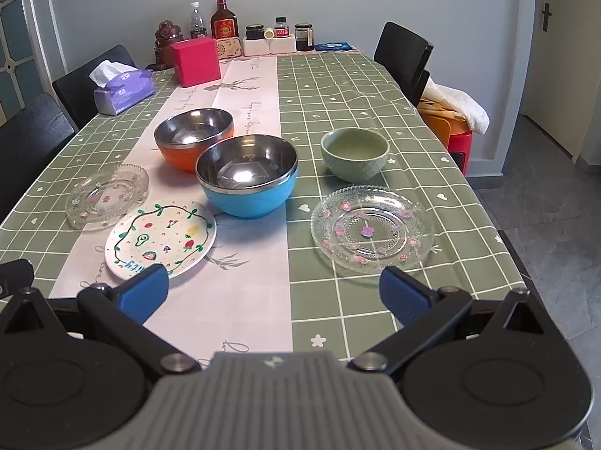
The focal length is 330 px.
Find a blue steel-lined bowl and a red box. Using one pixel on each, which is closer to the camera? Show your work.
Blue steel-lined bowl: pixel (247, 176), depth ≈ 43.1 cm
Red box: pixel (196, 61), depth ≈ 86.5 cm
Compare the depths: 43.1 < 86.5
Closer: blue steel-lined bowl
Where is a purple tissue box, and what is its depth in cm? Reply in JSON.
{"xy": [130, 87], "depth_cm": 79.5}
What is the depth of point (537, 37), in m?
1.891
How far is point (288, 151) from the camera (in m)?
0.428
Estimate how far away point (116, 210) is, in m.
0.457
